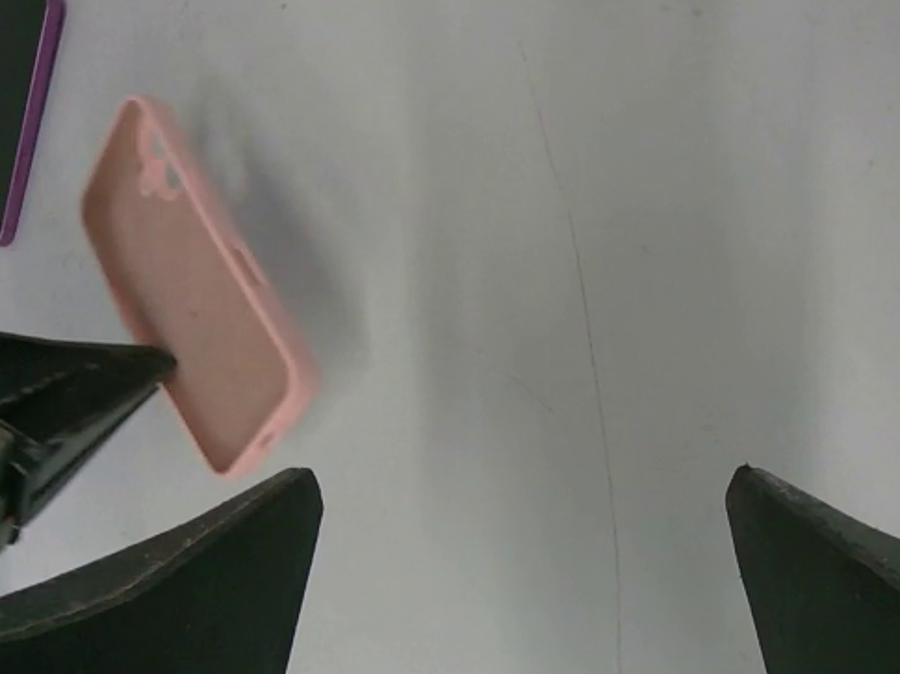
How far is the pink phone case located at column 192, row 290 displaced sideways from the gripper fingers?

141 millimeters to the left

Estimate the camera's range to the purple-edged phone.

approx. 394 millimeters

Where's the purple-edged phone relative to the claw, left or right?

left

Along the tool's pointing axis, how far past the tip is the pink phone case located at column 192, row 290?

approx. 148 millimeters

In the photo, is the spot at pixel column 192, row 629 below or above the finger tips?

below

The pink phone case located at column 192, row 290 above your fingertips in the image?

yes

